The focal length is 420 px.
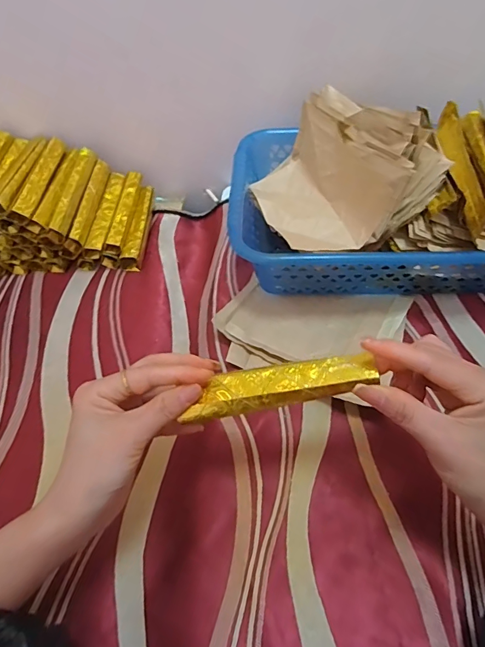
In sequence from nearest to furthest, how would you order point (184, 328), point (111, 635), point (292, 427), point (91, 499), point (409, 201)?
point (91, 499) < point (111, 635) < point (292, 427) < point (409, 201) < point (184, 328)

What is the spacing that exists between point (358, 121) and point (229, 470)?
0.355 m

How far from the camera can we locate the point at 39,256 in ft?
1.676

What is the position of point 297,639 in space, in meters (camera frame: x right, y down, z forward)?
(0.036, 0.206, 0.280)

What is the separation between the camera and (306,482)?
0.340 metres

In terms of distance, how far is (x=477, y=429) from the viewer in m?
0.231

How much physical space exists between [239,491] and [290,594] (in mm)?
78

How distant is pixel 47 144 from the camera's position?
0.517 metres

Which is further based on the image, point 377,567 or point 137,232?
point 137,232

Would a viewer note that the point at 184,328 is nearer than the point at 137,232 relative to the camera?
Yes

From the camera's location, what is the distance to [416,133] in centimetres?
38.2

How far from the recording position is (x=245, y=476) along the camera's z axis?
345 mm

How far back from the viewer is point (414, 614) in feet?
0.927

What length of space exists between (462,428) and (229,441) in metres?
0.191

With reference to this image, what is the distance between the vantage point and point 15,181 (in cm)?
48.3

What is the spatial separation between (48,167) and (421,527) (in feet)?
1.750

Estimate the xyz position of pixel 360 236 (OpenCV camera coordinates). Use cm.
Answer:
(11.2, -8.2, 39.3)

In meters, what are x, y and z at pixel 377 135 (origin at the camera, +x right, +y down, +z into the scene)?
(0.130, -0.182, 0.396)

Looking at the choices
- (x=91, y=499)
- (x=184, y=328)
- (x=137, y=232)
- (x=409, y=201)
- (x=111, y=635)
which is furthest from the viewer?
(x=137, y=232)

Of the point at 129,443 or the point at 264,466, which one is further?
the point at 264,466

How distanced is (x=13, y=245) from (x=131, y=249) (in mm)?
135

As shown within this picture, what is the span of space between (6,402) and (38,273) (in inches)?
7.06

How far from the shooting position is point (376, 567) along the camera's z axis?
305 millimetres
